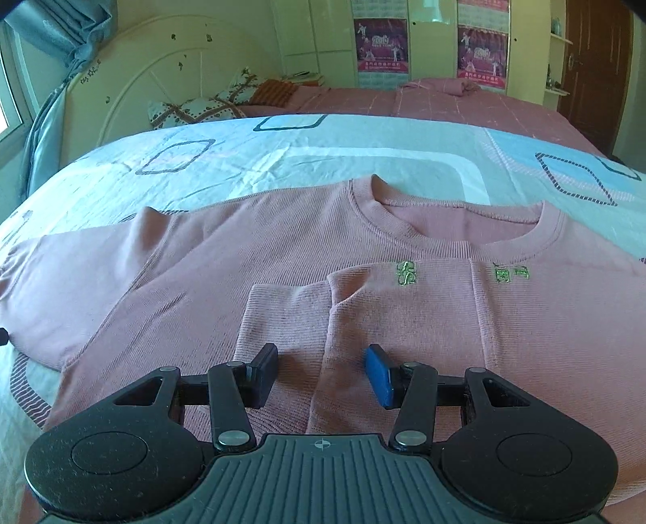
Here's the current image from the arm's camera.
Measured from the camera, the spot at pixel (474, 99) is 46 inches away.
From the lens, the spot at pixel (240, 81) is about 54 inches away.
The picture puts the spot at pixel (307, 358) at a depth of 6 inches.
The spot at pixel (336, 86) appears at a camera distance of 78 inches.
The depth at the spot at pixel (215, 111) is 40 inches.
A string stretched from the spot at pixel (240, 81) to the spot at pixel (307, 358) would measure 68 inches.
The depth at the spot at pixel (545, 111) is 44 inches.
